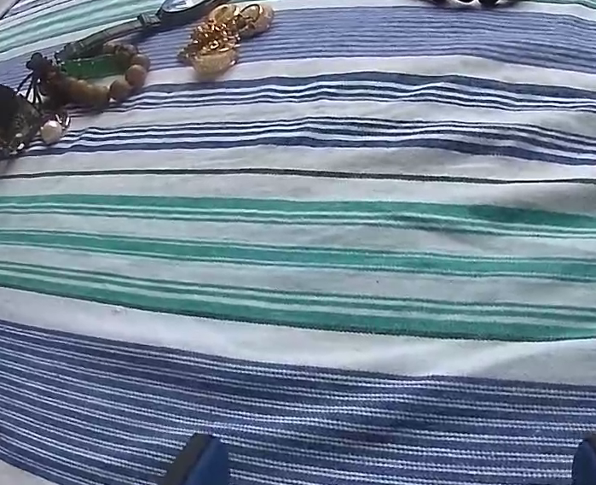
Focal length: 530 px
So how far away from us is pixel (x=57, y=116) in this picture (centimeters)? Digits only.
26.7
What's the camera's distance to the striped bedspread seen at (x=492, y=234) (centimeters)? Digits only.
16.0
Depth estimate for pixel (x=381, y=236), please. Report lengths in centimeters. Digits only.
17.0
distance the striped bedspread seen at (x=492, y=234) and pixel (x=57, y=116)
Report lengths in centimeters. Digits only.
23.6
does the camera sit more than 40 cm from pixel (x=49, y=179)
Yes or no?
No
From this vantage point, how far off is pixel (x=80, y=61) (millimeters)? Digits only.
276
